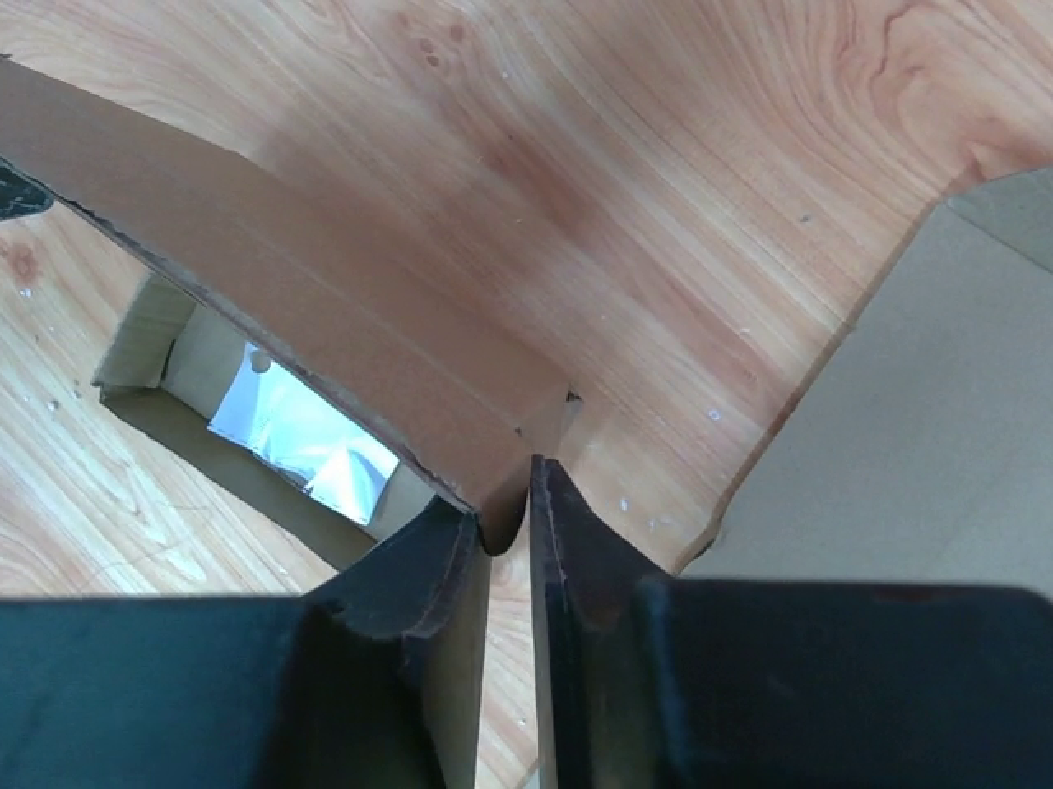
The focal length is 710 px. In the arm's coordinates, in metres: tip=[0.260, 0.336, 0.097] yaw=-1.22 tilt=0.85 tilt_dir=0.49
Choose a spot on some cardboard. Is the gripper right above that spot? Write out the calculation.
Cardboard: pixel (989, 456)
Going straight down, the gripper lands at: (532, 436)
Gap right in the image: about 0.136 m
Gap up in the image: about -0.004 m
Image right, in the arm's axes = (cos(yaw), sin(yaw)) = (cos(-1.22), sin(-1.22)) = (0.344, -0.939)
Image up, in the arm's axes = (-sin(yaw), cos(yaw)) = (0.939, 0.344)
Move = gap right * image right + gap up * image up = 0.136 * (0.344, -0.939) + (-0.004) * (0.939, 0.344) = (0.043, -0.129) m
New position = tip + move = (0.260, 0.336) + (0.043, -0.129) = (0.303, 0.207) m
Length of the move = sqrt(0.043^2 + (-0.129)^2) = 0.136 m
Lined up (within 0.02 m)? 0.136 >= 0.02, so no
